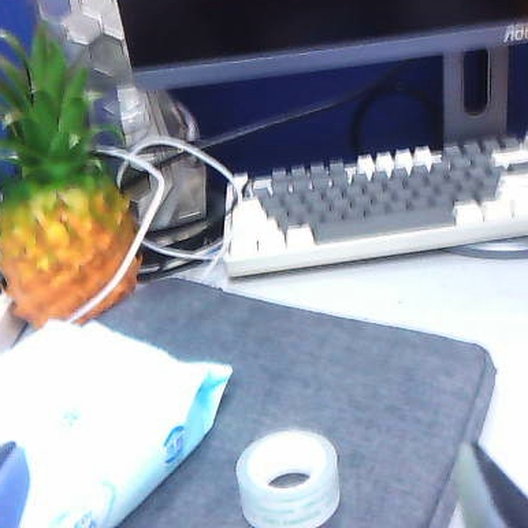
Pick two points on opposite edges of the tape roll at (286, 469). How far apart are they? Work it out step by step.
Real size ≈ 4.5 cm
Opposite edges: (238, 479), (338, 479)
Size in the image = 338 − 238 = 100 px
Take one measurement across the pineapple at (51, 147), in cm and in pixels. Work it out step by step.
Real size ≈ 19.6 cm
Opposite edges: (34, 34), (77, 309)
Size in the image = √((77 − 34)² + (309 − 34)²) = 278 px
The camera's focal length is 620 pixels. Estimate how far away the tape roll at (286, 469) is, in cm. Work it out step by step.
Depth = focal length × real size / size in the image = 620 × 4.5 / 100 = 27.9 cm
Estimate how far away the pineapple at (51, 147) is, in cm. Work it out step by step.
Depth = focal length × real size / size in the image = 620 × 19.6 / 278 = 43.7 cm
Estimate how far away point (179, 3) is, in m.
0.471
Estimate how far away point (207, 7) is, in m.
0.474
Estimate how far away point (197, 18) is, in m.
0.476
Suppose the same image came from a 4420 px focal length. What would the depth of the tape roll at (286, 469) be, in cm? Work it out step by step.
Depth = focal length × real size / size in the image = 4420 × 4.5 / 100 = 198.9 cm
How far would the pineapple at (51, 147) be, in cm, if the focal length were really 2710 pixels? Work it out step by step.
Depth = focal length × real size / size in the image = 2710 × 19.6 / 278 = 191.1 cm
